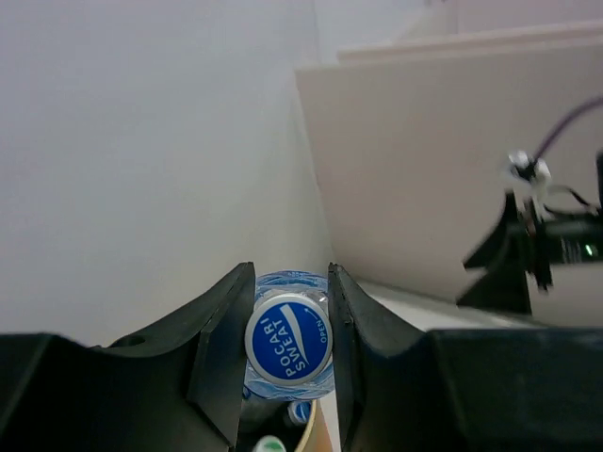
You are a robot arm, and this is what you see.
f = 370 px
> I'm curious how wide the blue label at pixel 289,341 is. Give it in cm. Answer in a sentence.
My estimate is 2.6 centimetres.
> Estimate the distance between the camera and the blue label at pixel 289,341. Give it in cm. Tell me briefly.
Looks like 12.5 centimetres.
